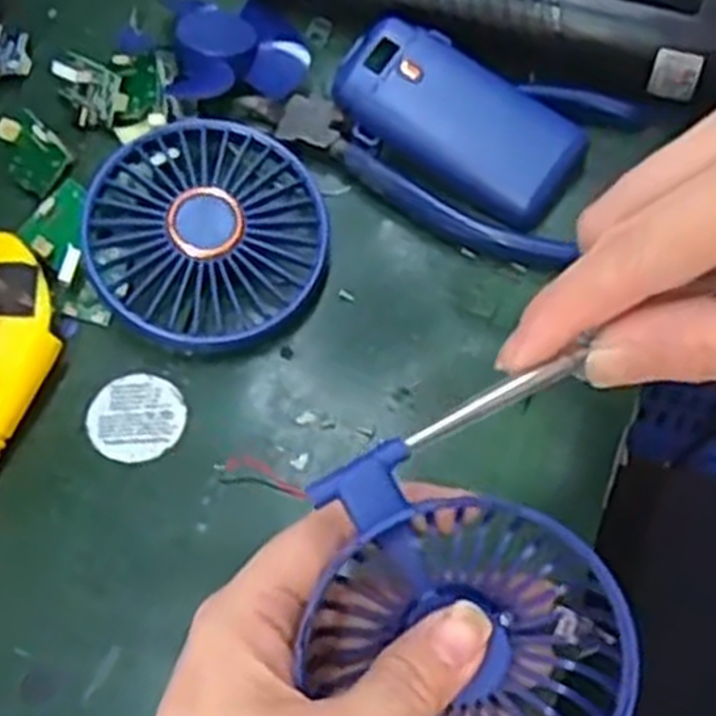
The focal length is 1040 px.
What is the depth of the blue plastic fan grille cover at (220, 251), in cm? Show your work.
Opposite edges: (80, 237), (330, 237)
Real span ≈ 9.1 cm
Span in the image = 330 - 80 = 250 px
Distance = focal length * real span / span in the image = 1040 * 9.1 / 250 = 37.9 cm
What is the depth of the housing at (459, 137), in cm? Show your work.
Opposite edges: (348, 53), (561, 196)
Real span ≈ 9.6 cm
Span in the image = sqrt((561 - 348)^2 + (196 - 53)^2) = 257 px
Distance = focal length * real span / span in the image = 1040 * 9.6 / 257 = 38.8 cm
